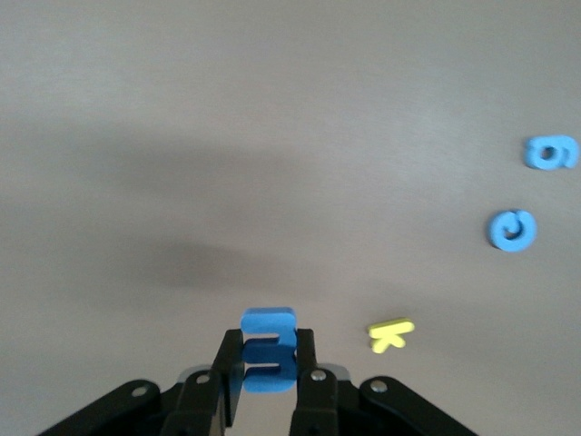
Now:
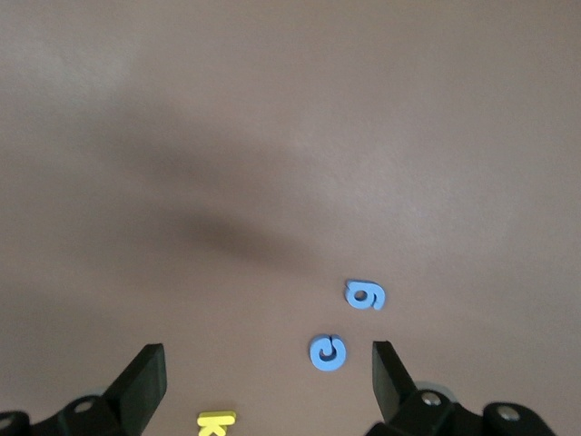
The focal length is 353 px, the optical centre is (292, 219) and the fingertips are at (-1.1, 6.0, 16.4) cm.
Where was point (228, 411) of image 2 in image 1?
[401, 319]
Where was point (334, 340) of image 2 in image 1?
[519, 214]
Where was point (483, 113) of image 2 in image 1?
out of view
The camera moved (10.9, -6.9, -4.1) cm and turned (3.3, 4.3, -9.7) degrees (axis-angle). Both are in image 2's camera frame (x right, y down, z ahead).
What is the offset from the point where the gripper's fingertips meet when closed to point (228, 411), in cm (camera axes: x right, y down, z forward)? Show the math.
Same point in image 1: (401, 319)
Lens distortion: small
Corrected for the turn = (401, 319) rotated by (-3.3, -4.3, 9.7) degrees = (355, 354)
Disparity in x = 355 - 228 = 127 px
Pixels from centre = 355 - 292 = 63 px
Depth = (focal length × move right - pixels from centre × move ahead) / disparity = (353 × 10.9 - 63 × (-4.1)) / 127 = (3847.7 - (-258.3)) / 127 = 4106 / 127 = 32.3 cm
Right of the camera ≈ -5.9 cm
Down from the camera ≈ 17.8 cm
Offset = (right, down, depth) - fingertips = (-5.9, 17.8, 32.3) - (-1.1, 6.0, 16.4) = (-4.8, 11.8, 15.9) cm
Between the fingers? no
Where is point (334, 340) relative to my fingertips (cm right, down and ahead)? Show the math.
Same point in image 1: (519, 214)
Lens distortion: small
Corrected for the turn = (519, 214) rotated by (-3.3, -4.3, 9.7) degrees = (480, 269)
Disparity in x = 480 - 334 = 146 px
Pixels from centre = 480 - 292 = 188 px
Depth = (focal length × move right - pixels from centre × move ahead) / disparity = (353 × 10.9 - 188 × (-4.1)) / 146 = (3847.7 - (-770.8)) / 146 = 4618.5 / 146 = 31.6 cm
Right of the camera = (x - centre x) × depth / focal length = (334 - 292) × 31.6 / 353 = 3.8 cm
Down from the camera = (y - centre y) × depth / focal length = (340 - 219) × 31.6 / 353 = 10.8 cm
Offset = (right, down, depth) - fingertips = (3.8, 10.8, 31.6) - (-1.1, 6.0, 16.4) = (4.9, 4.8, 15.2) cm
Between the fingers? no
